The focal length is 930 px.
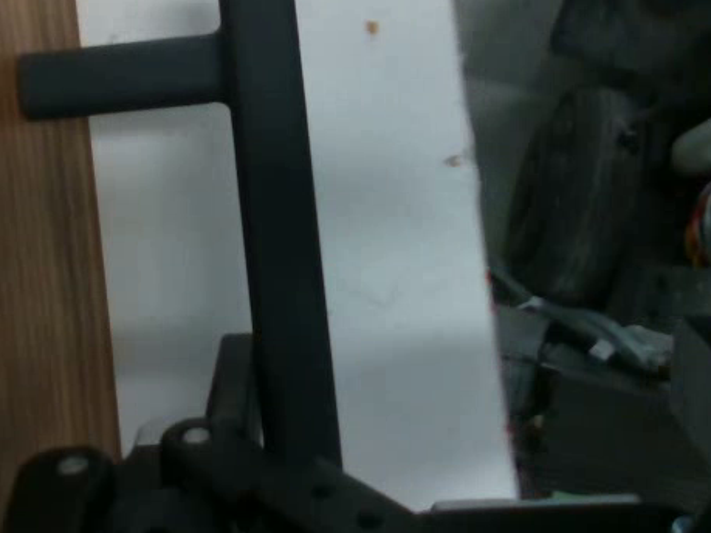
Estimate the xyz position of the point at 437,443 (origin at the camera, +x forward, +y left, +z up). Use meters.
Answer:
(0.239, -0.021, -0.045)

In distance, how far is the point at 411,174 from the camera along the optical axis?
0.239 metres

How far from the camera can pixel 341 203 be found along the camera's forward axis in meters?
0.239

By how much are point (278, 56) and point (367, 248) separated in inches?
2.90

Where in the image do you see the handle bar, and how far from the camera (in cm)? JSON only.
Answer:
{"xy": [273, 180], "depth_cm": 17.4}

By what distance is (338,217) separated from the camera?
23.9 centimetres

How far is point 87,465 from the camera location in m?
0.127

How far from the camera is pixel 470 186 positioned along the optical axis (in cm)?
23.9

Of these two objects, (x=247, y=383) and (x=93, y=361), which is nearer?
(x=247, y=383)

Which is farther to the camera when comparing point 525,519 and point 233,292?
point 233,292

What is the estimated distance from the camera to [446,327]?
0.785ft

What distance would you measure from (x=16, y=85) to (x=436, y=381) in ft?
0.404

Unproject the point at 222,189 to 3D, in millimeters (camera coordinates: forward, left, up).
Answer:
(240, 34, 20)

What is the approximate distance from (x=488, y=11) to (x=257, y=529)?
0.925m

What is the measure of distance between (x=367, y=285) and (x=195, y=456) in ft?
0.375

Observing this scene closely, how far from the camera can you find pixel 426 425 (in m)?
0.239

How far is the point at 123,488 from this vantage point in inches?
5.37

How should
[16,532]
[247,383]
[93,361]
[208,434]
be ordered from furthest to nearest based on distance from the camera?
[93,361]
[247,383]
[208,434]
[16,532]
